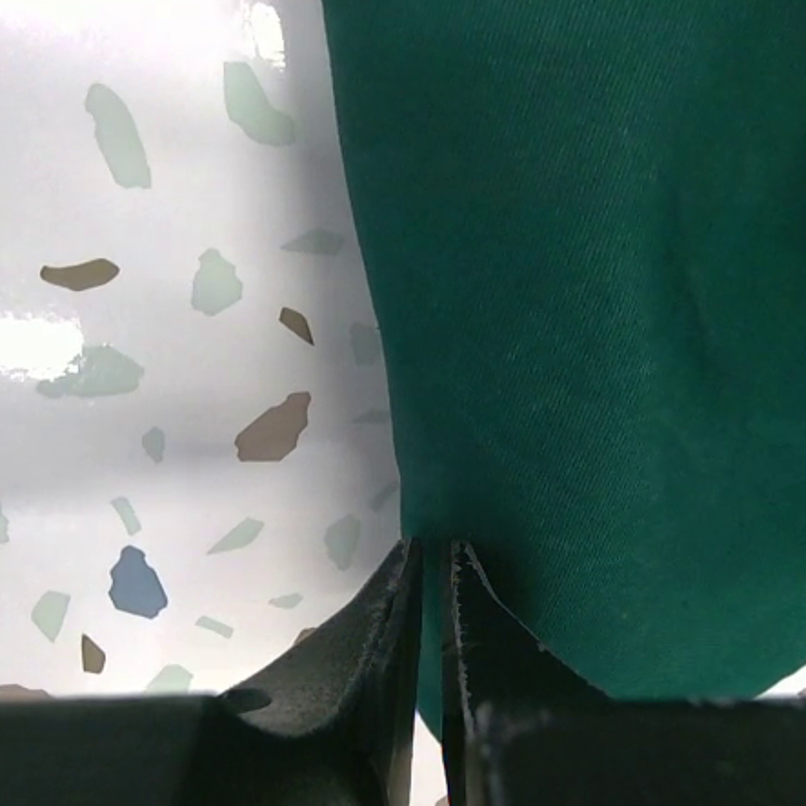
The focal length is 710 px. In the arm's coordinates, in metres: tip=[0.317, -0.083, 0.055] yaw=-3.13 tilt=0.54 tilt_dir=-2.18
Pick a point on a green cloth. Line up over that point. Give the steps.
Green cloth: pixel (703, 244)
Going straight down, the gripper lands at: (408, 501)
Gap right in the image: about 0.074 m
Gap up in the image: about 0.055 m
Image right, in the arm's axes = (cos(yaw), sin(yaw)) = (cos(-3.13), sin(-3.13)) = (-1.000, -0.012)
Image up, in the arm's axes = (-sin(yaw), cos(yaw)) = (0.012, -1.000)
Move = gap right * image right + gap up * image up = 0.074 * (-1.000, -0.012) + 0.055 * (0.012, -1.000) = (-0.073, -0.056) m
Goal = tip + move = (0.317, -0.083) + (-0.073, -0.056) = (0.244, -0.139) m
Distance to move = sqrt((-0.073)^2 + (-0.056)^2) = 0.092 m
Already lined up (within 0.02 m)? 0.092 >= 0.02, so no
